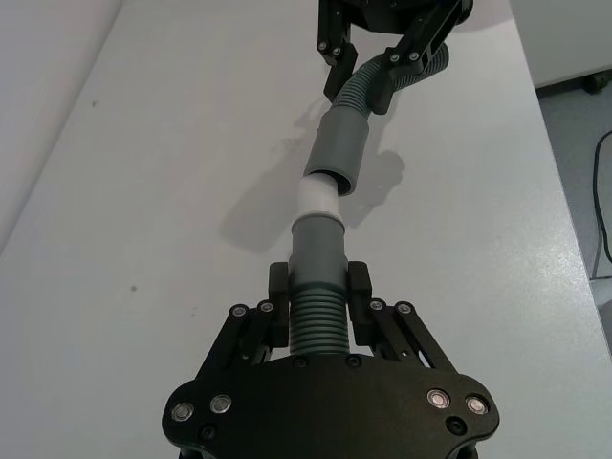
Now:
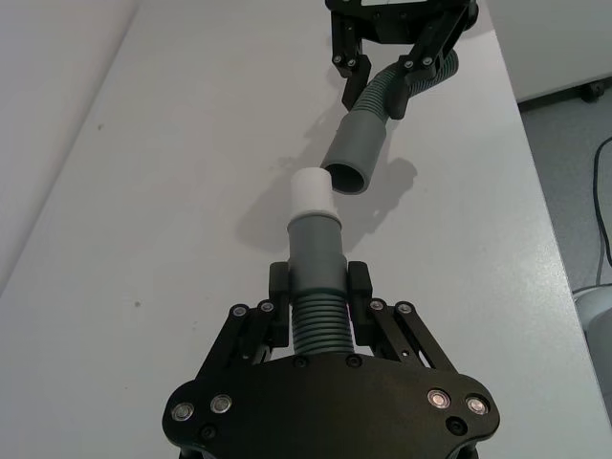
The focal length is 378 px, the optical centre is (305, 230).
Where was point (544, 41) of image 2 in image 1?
[550, 30]
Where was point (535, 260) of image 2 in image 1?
[549, 250]
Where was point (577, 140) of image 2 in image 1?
[578, 132]
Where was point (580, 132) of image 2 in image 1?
[582, 124]
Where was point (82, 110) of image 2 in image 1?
[76, 89]
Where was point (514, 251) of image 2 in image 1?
[528, 240]
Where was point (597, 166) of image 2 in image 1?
[597, 159]
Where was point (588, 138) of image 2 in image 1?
[590, 130]
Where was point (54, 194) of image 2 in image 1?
[46, 175]
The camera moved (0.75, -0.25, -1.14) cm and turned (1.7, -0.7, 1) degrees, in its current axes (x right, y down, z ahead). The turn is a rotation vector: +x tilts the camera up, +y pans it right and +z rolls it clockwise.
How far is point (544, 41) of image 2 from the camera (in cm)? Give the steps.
Same point in image 1: (550, 30)
Lens distortion: small
Corrected for the turn = (550, 30) rotated by (-1.7, 0.7, -1) degrees = (549, 38)
Shift in x = 549 - 544 = 5 px, too small to triangulate
Depth ≈ 103.6 cm
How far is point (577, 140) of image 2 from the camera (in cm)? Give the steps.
Same point in image 1: (578, 132)
Lens distortion: small
Corrected for the turn = (578, 132) rotated by (-1.7, 0.7, -1) degrees = (581, 138)
Shift in x = 581 - 577 = 4 px, too small to triangulate
Depth ≈ 113.9 cm
